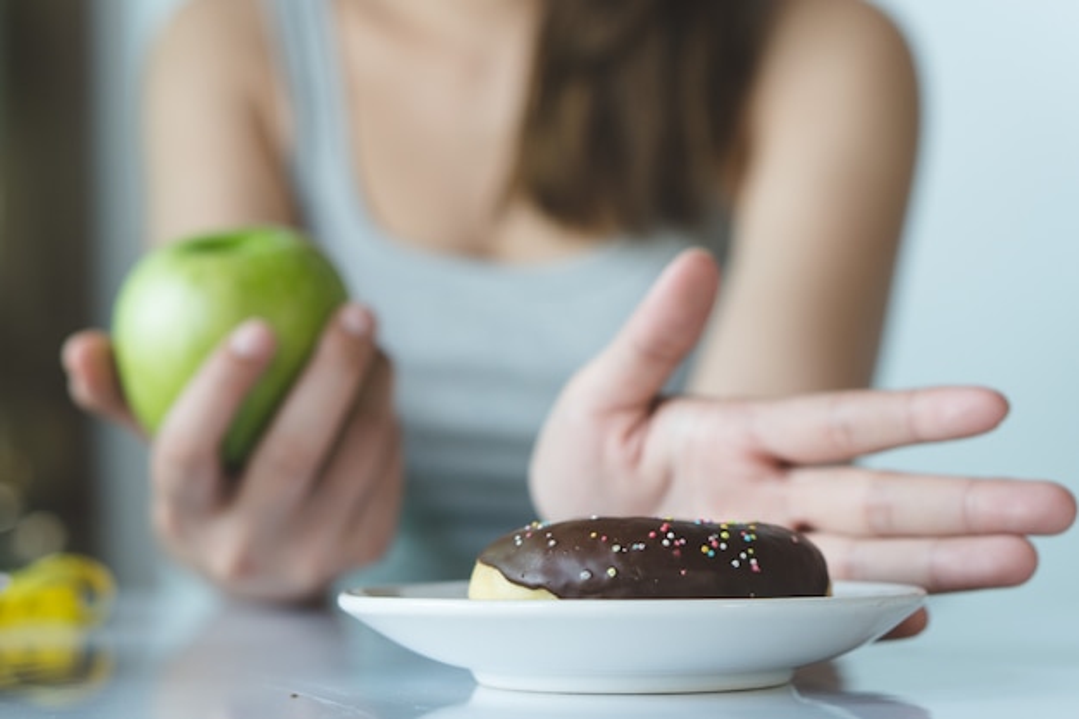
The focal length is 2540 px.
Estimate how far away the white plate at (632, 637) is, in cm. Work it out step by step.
Edges: (337, 604), (924, 604)
True size ≈ 13.3 cm
Size in pixels = 924 - 337 = 587 px
Depth = focal length · true size / size in pixels = 2540 · 13.3 / 587 = 57.6 cm
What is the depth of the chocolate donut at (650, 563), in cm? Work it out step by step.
Edges: (477, 558), (825, 558)
True size ≈ 8.2 cm
Size in pixels = 825 - 477 = 348 px
Depth = focal length · true size / size in pixels = 2540 · 8.2 / 348 = 59.9 cm
